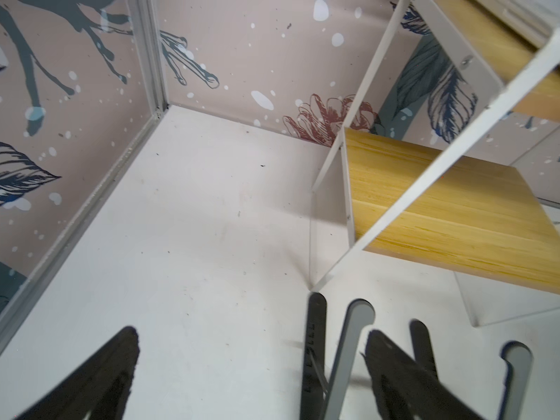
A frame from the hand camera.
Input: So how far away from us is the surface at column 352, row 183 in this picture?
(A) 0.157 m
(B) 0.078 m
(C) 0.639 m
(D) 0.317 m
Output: (D)
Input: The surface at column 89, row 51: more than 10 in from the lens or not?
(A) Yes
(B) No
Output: (A)
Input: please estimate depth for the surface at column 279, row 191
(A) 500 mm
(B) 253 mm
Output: (A)
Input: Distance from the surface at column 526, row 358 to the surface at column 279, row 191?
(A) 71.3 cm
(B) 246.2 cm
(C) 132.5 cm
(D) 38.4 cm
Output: (D)
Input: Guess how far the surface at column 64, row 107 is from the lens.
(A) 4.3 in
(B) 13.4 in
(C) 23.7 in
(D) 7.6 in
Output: (B)
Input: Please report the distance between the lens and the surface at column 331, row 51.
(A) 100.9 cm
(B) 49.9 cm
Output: (B)
